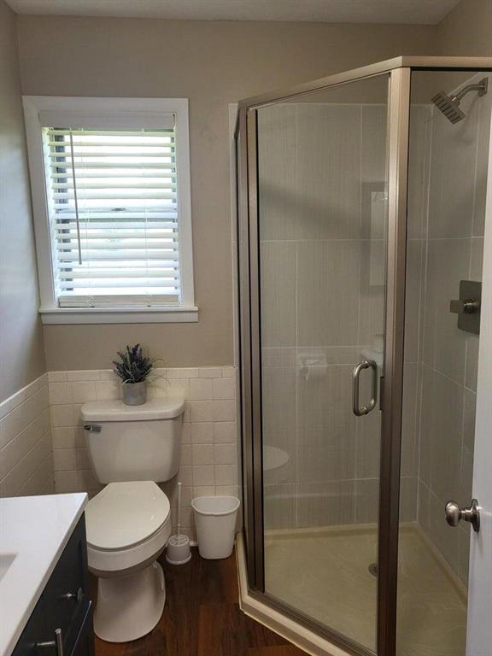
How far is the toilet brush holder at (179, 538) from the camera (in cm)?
234.5
